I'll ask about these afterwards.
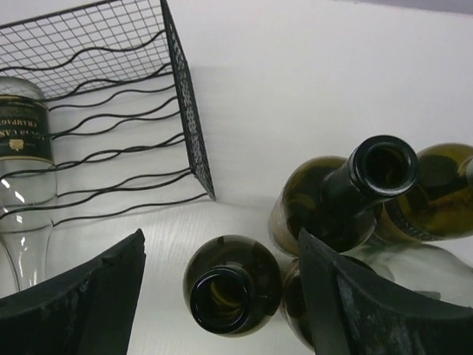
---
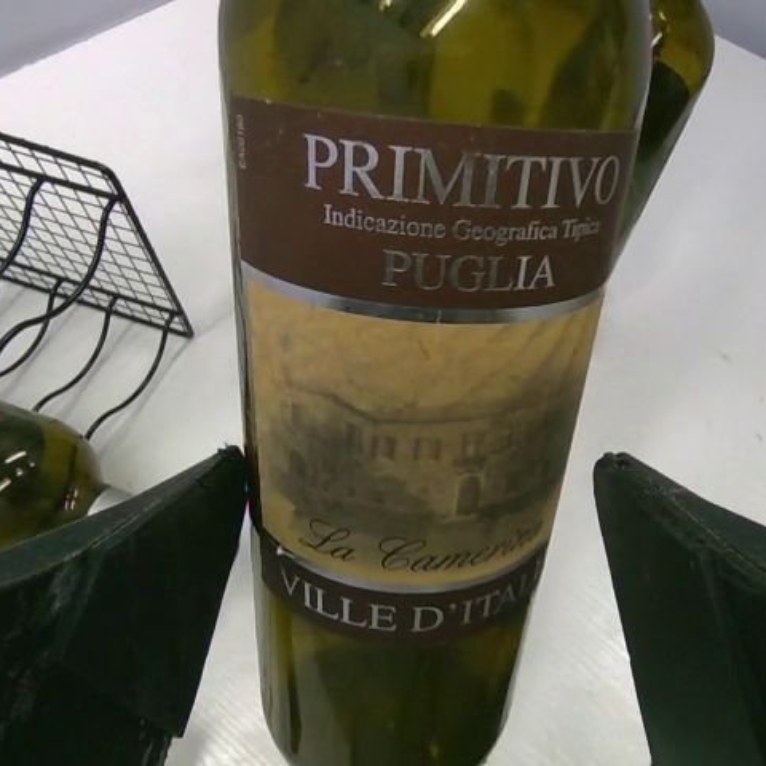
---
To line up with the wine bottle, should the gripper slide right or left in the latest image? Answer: right
